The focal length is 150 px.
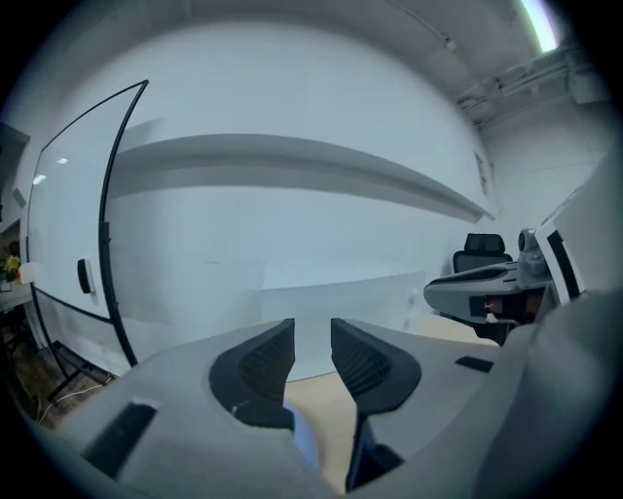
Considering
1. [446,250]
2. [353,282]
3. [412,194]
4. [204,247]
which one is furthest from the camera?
[446,250]

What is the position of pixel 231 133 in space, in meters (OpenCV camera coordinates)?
(-0.300, -0.429, 0.426)

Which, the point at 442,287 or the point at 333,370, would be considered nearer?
the point at 442,287

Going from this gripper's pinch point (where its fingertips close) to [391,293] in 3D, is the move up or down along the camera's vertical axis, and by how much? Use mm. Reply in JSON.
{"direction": "down", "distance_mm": 63}

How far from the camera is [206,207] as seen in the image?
574mm

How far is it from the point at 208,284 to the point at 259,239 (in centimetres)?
31.8

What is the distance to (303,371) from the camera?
278 mm

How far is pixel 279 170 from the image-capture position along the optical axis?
0.654 metres

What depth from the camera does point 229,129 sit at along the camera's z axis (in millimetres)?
422

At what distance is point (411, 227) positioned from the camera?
0.898 meters

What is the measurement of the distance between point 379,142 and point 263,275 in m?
0.856

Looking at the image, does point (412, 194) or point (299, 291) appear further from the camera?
point (412, 194)

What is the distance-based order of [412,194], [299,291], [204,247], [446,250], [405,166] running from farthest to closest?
1. [446,250]
2. [412,194]
3. [405,166]
4. [204,247]
5. [299,291]

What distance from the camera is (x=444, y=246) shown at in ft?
3.375

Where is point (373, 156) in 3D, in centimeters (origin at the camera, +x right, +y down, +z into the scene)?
(29.4, -43.4, 60.3)

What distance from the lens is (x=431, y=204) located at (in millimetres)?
964

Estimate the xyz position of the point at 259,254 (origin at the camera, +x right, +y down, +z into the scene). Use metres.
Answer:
(-0.237, 0.034, 0.647)

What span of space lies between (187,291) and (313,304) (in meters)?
0.660

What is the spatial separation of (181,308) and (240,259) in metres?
0.403

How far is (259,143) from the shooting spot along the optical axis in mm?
520

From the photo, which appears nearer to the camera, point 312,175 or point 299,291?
point 299,291

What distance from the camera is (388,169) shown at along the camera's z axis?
71.1 centimetres

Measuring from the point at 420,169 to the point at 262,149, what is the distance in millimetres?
873

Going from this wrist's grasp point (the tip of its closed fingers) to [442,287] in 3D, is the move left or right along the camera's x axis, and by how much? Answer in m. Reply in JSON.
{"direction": "right", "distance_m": 0.118}

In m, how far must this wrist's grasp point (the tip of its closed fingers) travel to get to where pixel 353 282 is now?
0.205

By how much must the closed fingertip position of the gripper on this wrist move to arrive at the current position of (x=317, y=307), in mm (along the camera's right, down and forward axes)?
(5, 65, 167)

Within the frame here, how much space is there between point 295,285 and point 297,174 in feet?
1.942
